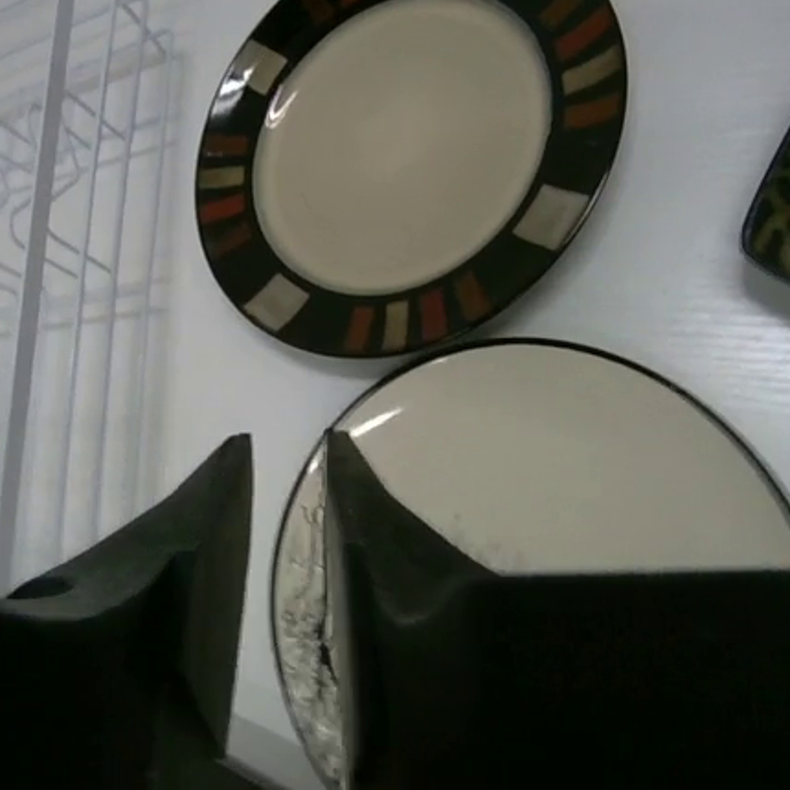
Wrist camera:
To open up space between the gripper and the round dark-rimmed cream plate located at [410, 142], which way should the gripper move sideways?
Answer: left
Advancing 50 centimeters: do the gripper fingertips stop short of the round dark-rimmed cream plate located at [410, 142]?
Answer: no
